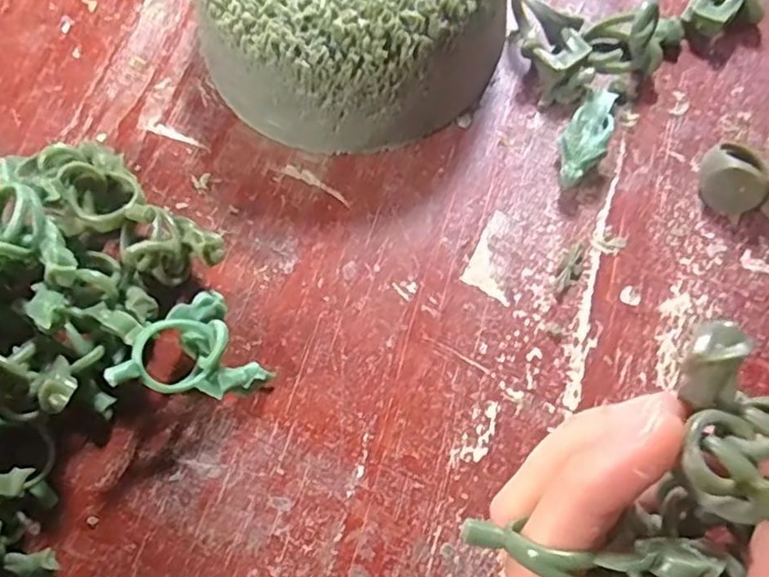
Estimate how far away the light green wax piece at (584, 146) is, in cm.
22.2
